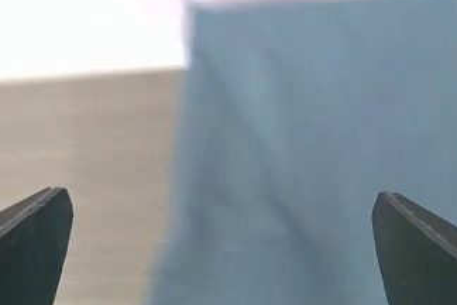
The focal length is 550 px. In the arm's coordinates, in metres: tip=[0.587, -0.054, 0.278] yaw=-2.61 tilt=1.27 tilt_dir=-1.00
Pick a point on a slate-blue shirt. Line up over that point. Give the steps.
Slate-blue shirt: at (437, 110)
Spot straight below the gripper: (252, 276)
Error right in the image ≈ 0.095 m
Error up in the image ≈ 0.079 m
Image right, in the arm's axes = (cos(yaw), sin(yaw)) = (cos(-2.61), sin(-2.61)) = (-0.862, -0.507)
Image up, in the arm's axes = (-sin(yaw), cos(yaw)) = (0.507, -0.862)
Move = error right * image right + error up * image up = 0.095 * (-0.862, -0.507) + 0.079 * (0.507, -0.862) = (-0.042, -0.116) m
New position = tip + move = (0.587, -0.054) + (-0.042, -0.116) = (0.545, -0.170) m
Distance to move = sqrt((-0.042)^2 + (-0.116)^2) = 0.123 m
Lined up already (within 0.02 m)? 0.123 >= 0.02, so no
